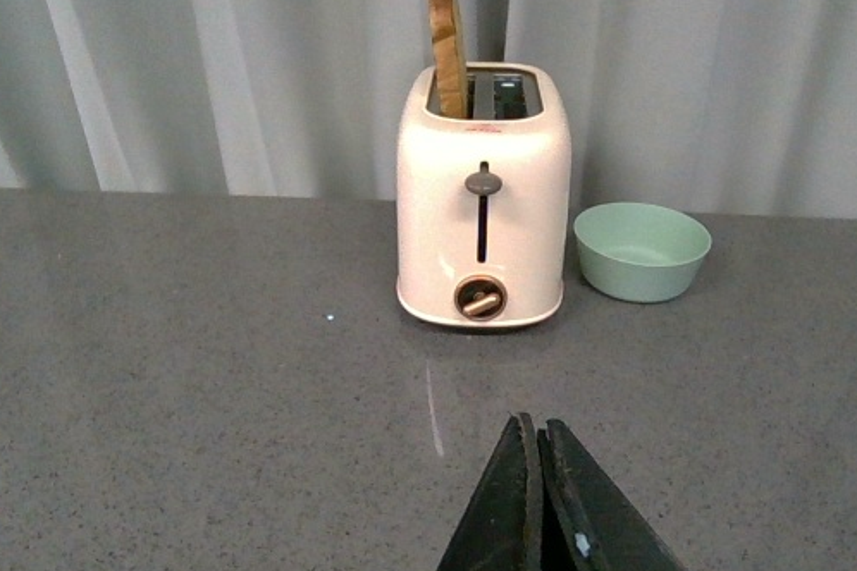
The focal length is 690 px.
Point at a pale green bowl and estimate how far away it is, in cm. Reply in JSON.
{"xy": [644, 250], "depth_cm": 66.7}
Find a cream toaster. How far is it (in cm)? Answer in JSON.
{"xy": [484, 193], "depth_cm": 44.2}
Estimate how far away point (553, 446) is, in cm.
9.0
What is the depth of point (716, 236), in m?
0.72
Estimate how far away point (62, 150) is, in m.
0.77
